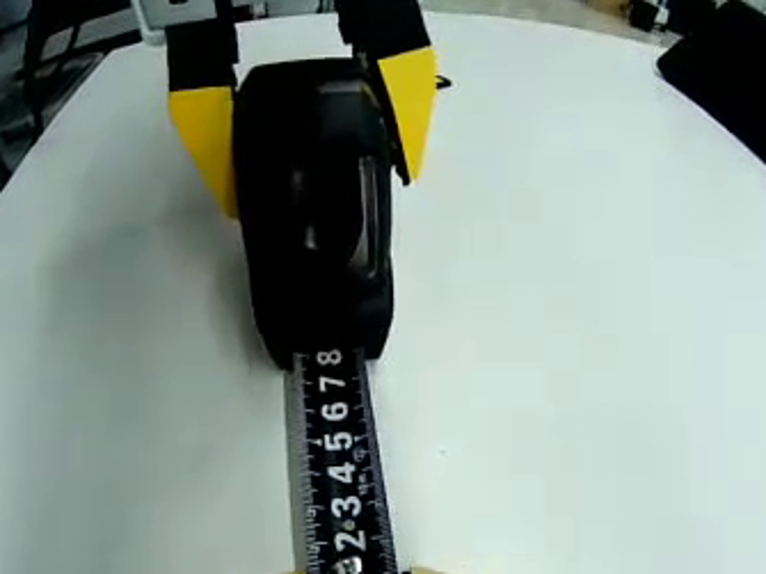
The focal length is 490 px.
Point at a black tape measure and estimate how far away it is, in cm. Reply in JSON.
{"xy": [353, 572], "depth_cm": 12.0}
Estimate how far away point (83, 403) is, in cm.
16.1
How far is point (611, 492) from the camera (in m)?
0.14
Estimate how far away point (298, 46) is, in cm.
36.0
